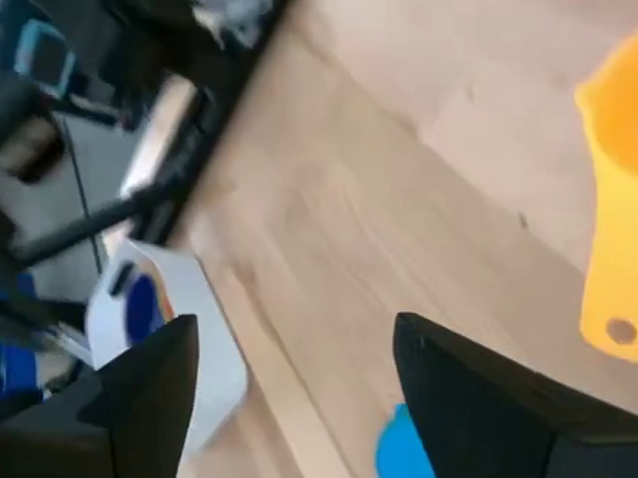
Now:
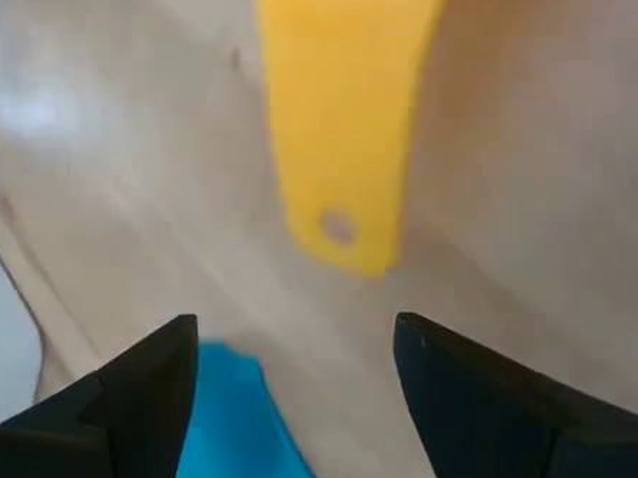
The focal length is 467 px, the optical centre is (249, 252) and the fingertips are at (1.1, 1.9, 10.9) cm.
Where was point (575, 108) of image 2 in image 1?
out of view
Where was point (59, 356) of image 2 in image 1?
[266, 404]
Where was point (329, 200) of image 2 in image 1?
[619, 314]
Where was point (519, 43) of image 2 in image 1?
out of view
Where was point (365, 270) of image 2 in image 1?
[635, 360]
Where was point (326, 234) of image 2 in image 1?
[609, 335]
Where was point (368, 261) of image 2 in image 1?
out of view
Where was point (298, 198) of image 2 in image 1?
[593, 309]
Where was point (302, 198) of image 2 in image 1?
[597, 309]
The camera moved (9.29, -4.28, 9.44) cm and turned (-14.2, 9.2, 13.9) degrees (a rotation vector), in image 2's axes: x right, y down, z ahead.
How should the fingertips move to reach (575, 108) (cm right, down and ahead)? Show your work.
In image 1: out of view, so can't triangulate
Estimated depth ~ 9.0 cm
Right of the camera = (x - centre x) * depth / focal length = (575 - 249) * 9.0 / 467 = 6.3 cm
Down from the camera = (y - centre y) * depth / focal length = (108 - 252) * 9.0 / 467 = -2.8 cm
Offset = (right, down, depth) - fingertips = (6.3, -2.8, 9.0) - (1.1, 1.9, 10.9) = (5.2, -4.7, -1.9) cm
Between the fingers? no
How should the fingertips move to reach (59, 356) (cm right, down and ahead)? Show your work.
In image 1: (266, 404)
Lens distortion: small
Without the rotation = (266, 404) rotated by (14.2, -9.2, -13.9) degrees = (213, 285)
Disparity in x = 213 - 59 = 154 px
Pixels from centre = 213 - 249 = -36 px
Depth = (focal length * move right - pixels from centre * move ahead) / disparity = (467 * 9.29 - (-36) * 9.44) / 154 = (4338.43 - (-339.84)) / 154 = 4678.27 / 154 = 30.4 cm
Right of the camera = (x - centre x) * depth / focal length = (59 - 249) * 30.4 / 467 = -12.4 cm
Down from the camera = (y - centre y) * depth / focal length = (356 - 252) * 30.4 / 467 = 6.8 cm
Offset = (right, down, depth) - fingertips = (-12.4, 6.8, 30.4) - (1.1, 1.9, 10.9) = (-13.5, 4.9, 19.5) cm
Between the fingers? no
